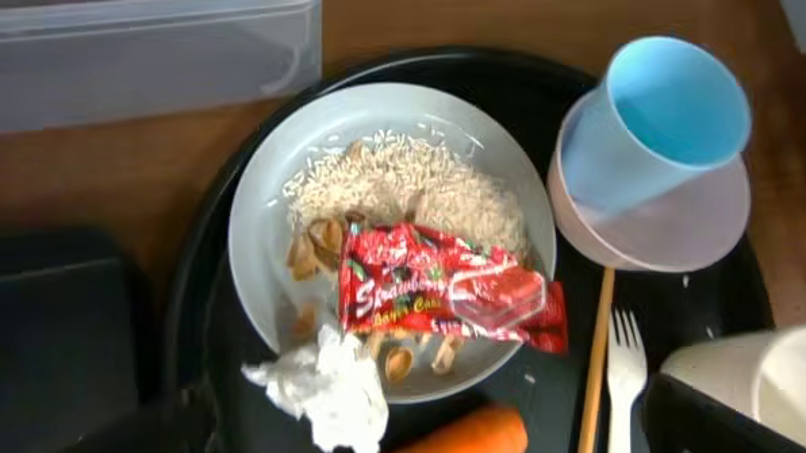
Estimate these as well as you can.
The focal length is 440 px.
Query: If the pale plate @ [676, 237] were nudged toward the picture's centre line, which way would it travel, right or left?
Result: left
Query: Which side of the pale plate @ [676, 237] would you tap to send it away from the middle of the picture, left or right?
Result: left
